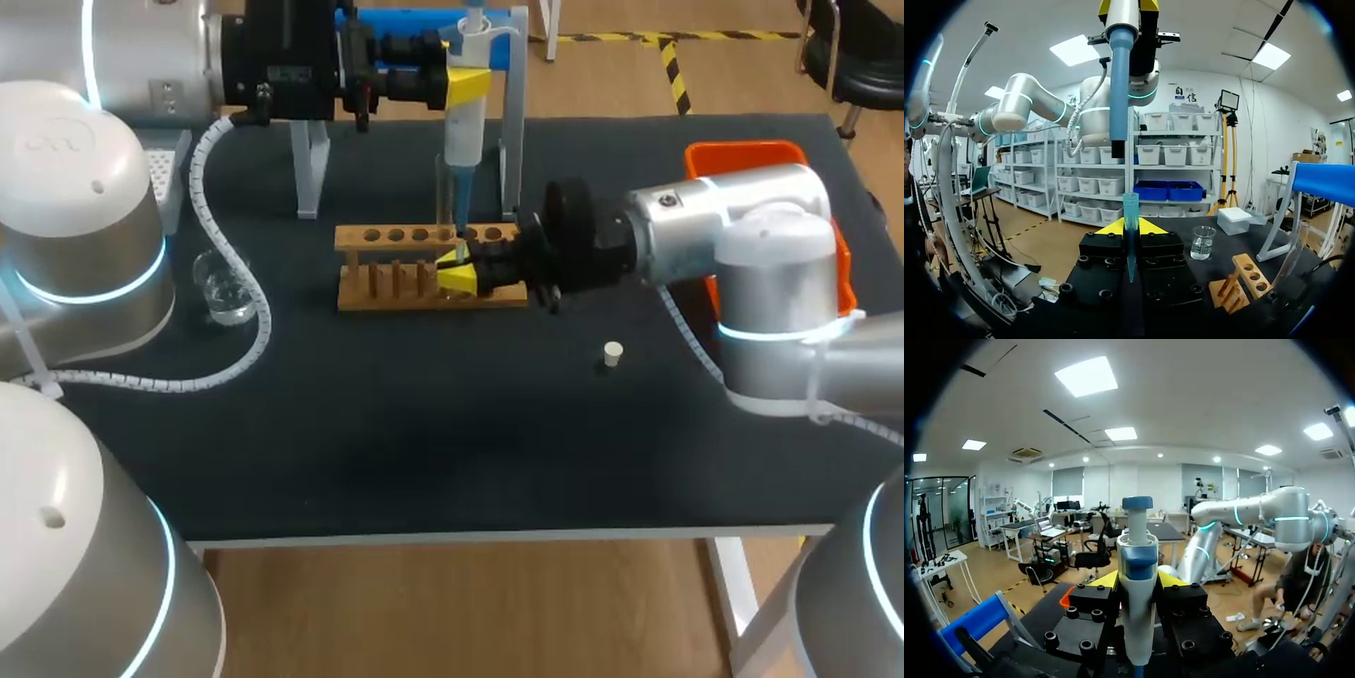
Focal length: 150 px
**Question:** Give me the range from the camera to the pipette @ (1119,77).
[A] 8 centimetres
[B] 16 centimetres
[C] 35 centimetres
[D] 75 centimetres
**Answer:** A

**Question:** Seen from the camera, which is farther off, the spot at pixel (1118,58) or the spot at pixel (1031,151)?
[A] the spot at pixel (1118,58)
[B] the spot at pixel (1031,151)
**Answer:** B

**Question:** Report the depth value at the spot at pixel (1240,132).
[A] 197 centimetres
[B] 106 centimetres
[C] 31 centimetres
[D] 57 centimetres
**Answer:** A

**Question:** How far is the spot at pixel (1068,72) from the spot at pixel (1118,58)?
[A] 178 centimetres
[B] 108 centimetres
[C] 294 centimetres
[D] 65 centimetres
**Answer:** C

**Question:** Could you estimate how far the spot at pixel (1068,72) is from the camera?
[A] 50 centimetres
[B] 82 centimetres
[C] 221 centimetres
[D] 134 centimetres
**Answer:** C

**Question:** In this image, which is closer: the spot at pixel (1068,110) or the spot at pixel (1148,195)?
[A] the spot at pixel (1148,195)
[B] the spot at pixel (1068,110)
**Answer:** B

